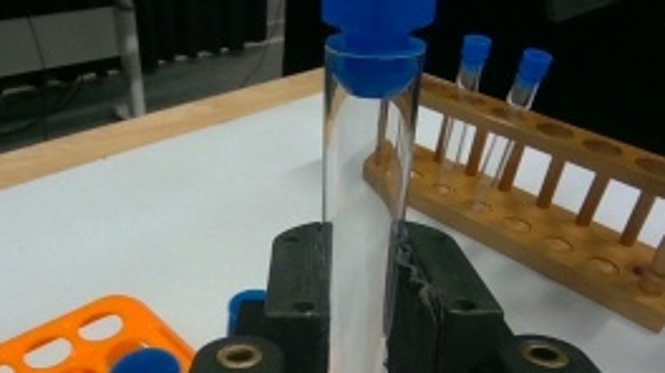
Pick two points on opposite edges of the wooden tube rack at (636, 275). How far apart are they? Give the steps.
Actual size ~ 9.1 cm
Edge pixels: (540, 271), (588, 131)
Size in pixels = sqrt((588 - 540)**2 + (271 - 131)**2) = 148 px
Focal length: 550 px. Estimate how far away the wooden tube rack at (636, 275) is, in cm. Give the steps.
Depth = focal length * actual size / size in pixels = 550 * 9.1 / 148 = 33.8 cm
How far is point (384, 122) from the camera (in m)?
0.07
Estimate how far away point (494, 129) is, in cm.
34.3
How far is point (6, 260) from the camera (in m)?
0.33
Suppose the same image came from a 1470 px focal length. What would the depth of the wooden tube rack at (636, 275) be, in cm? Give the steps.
Depth = focal length * actual size / size in pixels = 1470 * 9.1 / 148 = 90.4 cm
